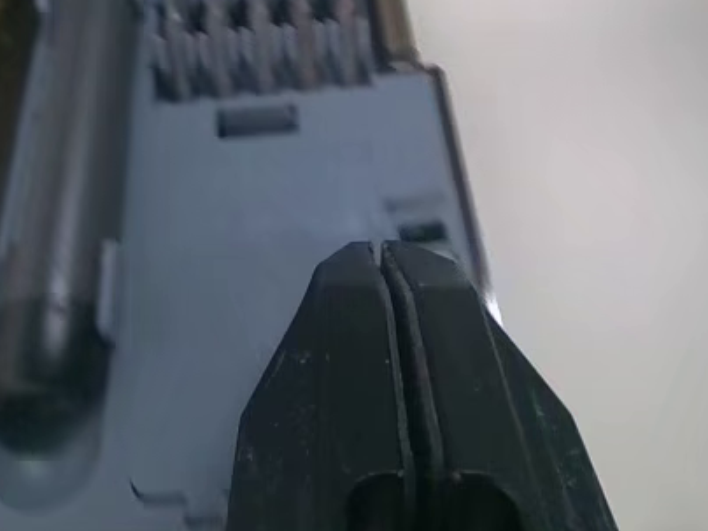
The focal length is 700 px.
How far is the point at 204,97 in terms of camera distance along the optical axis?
12.8 centimetres

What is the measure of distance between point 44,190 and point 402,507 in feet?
0.258

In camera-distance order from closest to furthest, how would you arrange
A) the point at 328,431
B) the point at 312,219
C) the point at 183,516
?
1. the point at 328,431
2. the point at 183,516
3. the point at 312,219

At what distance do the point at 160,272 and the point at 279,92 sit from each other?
0.138ft

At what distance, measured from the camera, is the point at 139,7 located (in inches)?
5.32

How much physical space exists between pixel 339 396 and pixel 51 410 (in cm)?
5.5

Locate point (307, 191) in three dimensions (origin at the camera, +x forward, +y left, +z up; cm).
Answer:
(11.7, 0.8, 1.3)

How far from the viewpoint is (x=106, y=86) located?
4.74 inches

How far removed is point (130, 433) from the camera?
9.8cm

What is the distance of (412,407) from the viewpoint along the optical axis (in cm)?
6.4

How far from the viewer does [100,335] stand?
101 millimetres

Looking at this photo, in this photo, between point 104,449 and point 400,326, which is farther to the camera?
point 104,449

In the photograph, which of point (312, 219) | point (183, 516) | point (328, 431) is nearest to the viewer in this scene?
point (328, 431)

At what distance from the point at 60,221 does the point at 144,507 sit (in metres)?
0.044

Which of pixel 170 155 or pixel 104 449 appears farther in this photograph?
pixel 170 155

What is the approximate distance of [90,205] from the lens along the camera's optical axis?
0.108 m

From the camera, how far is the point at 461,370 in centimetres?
6.6

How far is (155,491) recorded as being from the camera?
3.69 inches

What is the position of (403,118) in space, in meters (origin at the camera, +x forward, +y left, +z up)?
(0.124, -0.009, 0.027)

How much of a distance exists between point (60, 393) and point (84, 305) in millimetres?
13

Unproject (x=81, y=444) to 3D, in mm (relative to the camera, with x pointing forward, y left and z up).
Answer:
(98, 39, -25)

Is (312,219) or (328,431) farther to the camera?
(312,219)

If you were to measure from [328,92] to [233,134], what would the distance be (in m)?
0.019
